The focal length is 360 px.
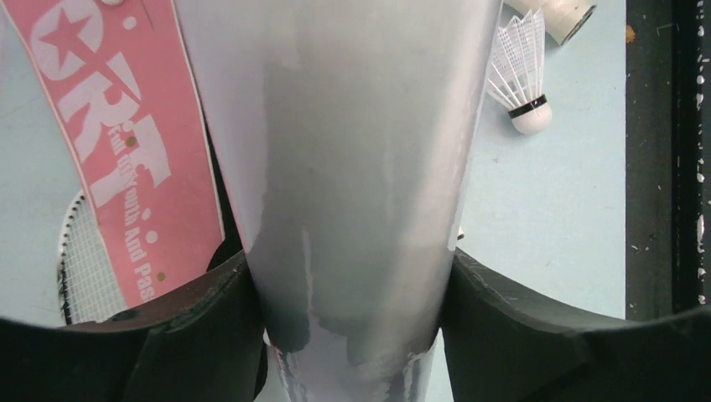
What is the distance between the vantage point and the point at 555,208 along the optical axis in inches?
10.50

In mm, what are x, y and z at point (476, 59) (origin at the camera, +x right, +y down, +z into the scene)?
(22, -27, 67)

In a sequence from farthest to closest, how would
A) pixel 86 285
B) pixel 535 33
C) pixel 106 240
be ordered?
pixel 86 285 > pixel 106 240 > pixel 535 33

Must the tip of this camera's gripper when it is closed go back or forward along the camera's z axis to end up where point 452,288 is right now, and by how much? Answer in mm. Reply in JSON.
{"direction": "back", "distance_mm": 37}

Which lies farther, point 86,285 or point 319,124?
point 86,285

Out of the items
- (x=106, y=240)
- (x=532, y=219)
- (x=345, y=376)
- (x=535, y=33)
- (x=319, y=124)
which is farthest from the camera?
(x=106, y=240)

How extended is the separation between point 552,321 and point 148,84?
42.9 centimetres

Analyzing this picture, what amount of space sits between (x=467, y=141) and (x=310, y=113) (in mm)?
36

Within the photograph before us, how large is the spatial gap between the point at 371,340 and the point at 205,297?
4.6 centimetres

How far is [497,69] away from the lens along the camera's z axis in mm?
249

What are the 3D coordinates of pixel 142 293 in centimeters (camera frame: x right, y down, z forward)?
(-20.0, 8.5, 33.4)

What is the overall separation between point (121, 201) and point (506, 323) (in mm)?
398

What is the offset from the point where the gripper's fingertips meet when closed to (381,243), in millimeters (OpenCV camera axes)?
(7, -8, -68)

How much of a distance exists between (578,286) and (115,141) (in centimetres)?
45.2

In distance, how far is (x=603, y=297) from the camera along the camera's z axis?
255mm

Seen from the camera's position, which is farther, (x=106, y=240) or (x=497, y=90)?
(x=106, y=240)

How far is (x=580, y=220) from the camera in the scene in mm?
262

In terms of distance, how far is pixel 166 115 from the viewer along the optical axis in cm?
36.5

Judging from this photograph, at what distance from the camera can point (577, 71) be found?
10.56 inches

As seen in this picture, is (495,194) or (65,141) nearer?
(495,194)

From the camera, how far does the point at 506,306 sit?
0.260ft

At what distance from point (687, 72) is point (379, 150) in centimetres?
30.1

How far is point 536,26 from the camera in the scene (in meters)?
0.242

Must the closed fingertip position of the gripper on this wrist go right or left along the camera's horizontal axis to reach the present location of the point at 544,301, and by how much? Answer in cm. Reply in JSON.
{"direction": "right", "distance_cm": 4.5}

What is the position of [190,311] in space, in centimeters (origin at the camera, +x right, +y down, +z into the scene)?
(-3.6, 2.3, 7.6)

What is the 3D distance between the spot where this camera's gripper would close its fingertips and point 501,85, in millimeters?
181

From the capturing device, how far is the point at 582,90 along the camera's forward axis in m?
0.266
